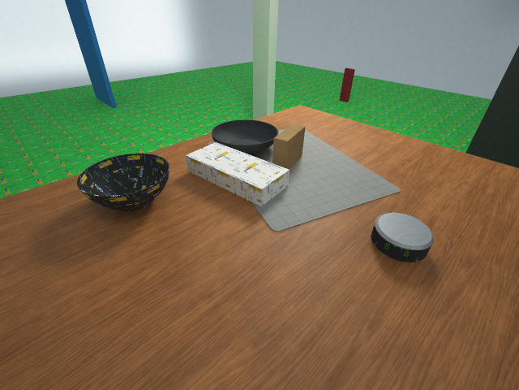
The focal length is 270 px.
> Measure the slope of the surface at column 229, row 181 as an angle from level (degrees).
90 degrees
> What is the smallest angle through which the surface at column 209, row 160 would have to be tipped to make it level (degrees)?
1 degree
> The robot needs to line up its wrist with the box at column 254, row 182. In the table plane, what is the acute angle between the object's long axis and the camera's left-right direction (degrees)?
38 degrees
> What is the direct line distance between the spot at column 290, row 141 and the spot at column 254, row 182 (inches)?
5.7 in
